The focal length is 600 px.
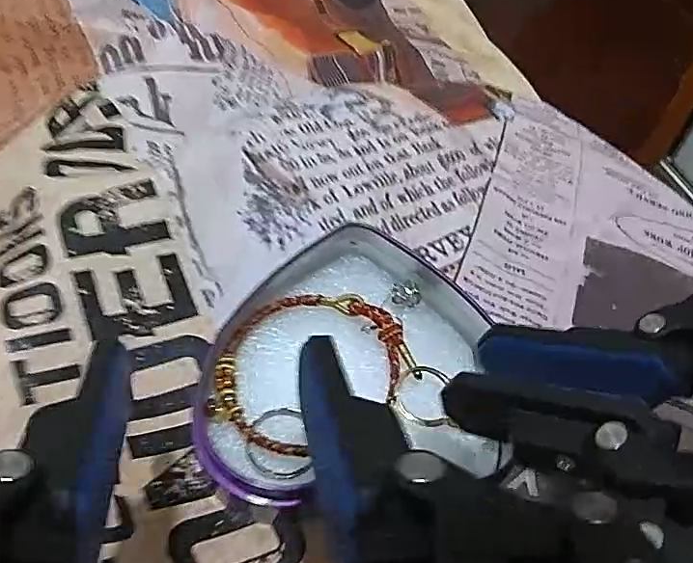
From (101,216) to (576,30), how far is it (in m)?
1.94

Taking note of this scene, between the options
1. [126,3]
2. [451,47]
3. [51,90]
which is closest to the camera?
[51,90]

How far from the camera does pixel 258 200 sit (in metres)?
0.24

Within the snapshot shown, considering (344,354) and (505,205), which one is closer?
(344,354)

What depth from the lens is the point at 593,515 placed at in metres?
0.08

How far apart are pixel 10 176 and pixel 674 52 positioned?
192.5cm

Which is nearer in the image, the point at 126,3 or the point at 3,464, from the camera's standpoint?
the point at 3,464

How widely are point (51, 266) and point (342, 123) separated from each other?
15.2 cm

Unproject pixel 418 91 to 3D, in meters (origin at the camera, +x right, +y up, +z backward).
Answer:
(0.043, 0.105, -0.320)

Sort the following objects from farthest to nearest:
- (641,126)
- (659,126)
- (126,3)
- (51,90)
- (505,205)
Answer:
(641,126) → (659,126) → (126,3) → (51,90) → (505,205)

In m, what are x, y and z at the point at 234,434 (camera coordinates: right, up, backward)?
(-0.030, -0.043, -0.162)

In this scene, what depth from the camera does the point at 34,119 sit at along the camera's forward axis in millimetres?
307

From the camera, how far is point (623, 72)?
174.2 centimetres

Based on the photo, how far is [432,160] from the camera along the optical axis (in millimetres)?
274

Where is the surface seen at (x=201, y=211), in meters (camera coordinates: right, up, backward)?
(-0.056, 0.027, -0.225)

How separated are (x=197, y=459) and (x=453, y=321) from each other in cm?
9.4

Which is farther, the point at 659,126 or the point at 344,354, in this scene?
the point at 659,126

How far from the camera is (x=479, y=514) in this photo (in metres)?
0.08

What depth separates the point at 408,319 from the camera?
7.87 inches

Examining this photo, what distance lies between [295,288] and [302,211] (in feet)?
0.17

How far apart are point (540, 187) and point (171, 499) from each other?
216 mm

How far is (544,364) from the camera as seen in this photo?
14.9 cm

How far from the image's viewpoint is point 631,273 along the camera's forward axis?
0.821ft
